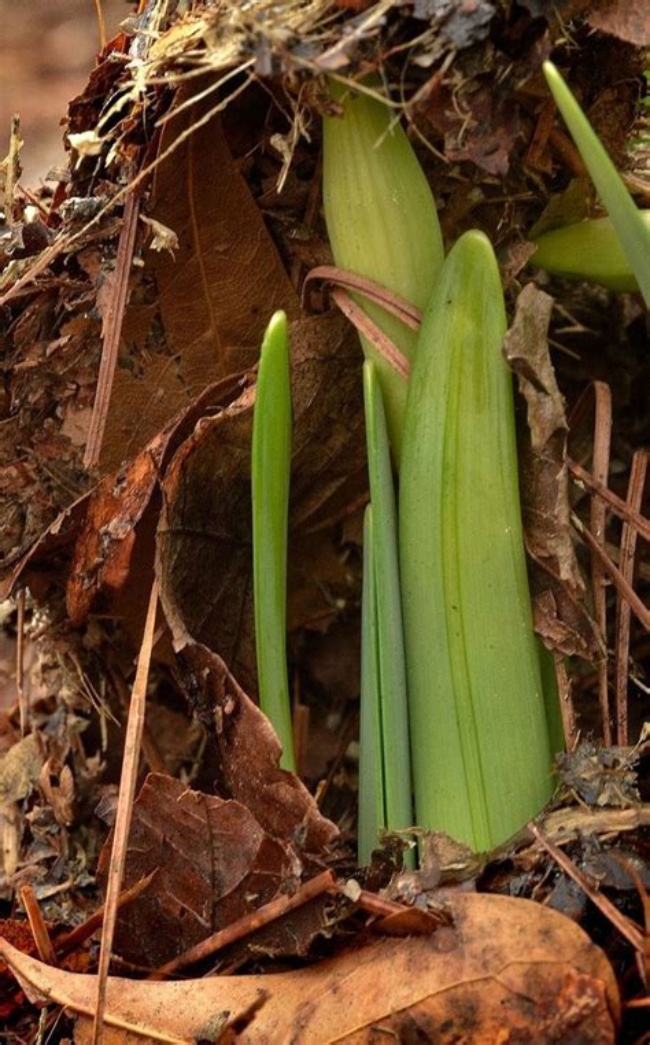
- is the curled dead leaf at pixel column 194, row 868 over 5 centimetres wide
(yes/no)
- No.
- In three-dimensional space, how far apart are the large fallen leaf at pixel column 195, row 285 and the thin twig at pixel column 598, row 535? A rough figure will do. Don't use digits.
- Six centimetres.
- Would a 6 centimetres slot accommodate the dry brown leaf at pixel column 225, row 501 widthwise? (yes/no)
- Yes.
